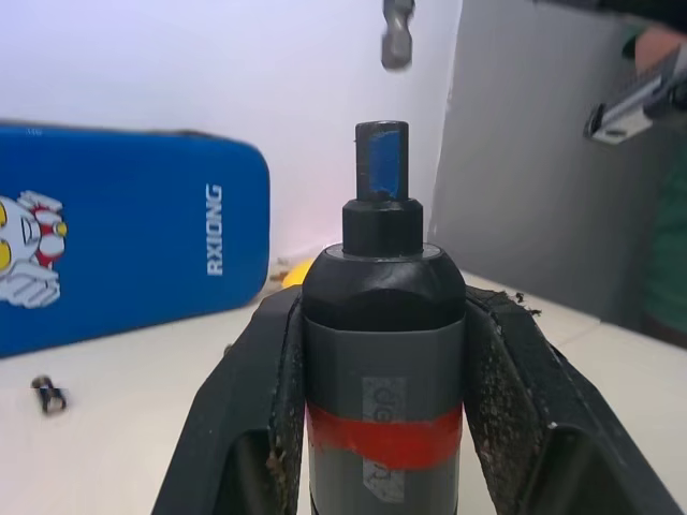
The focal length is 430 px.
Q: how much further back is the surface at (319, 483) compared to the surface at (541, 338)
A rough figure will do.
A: Roughly 2 cm.
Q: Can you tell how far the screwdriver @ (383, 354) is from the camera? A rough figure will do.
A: 7 cm, roughly.
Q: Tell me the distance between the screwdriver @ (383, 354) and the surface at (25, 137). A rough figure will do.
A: roughly 39 cm
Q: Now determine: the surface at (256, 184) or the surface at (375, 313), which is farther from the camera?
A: Probably the surface at (256, 184).
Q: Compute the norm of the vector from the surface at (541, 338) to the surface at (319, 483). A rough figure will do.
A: 6 cm
